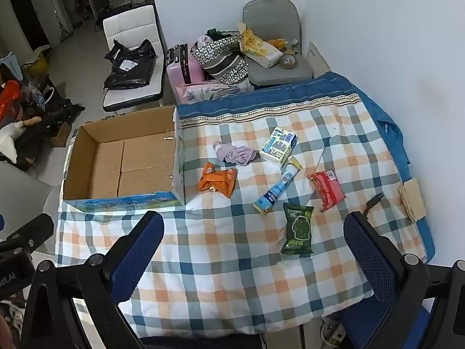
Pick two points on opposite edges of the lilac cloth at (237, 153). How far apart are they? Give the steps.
Actual size ≈ 10.8 cm
Endpoints: (216, 150), (254, 157)
Apparent size = √((254 − 216)² + (157 − 150)²) = 39 px
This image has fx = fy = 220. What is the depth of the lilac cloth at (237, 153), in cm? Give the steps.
Depth = focal length × actual size / apparent size = 220 × 10.8 / 39 = 60.9 cm
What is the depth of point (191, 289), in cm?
41.1
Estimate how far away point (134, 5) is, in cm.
270.6
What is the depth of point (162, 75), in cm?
124.3
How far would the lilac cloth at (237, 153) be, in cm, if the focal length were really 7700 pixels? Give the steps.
Depth = focal length × actual size / apparent size = 7700 × 10.8 / 39 = 2132.3 cm
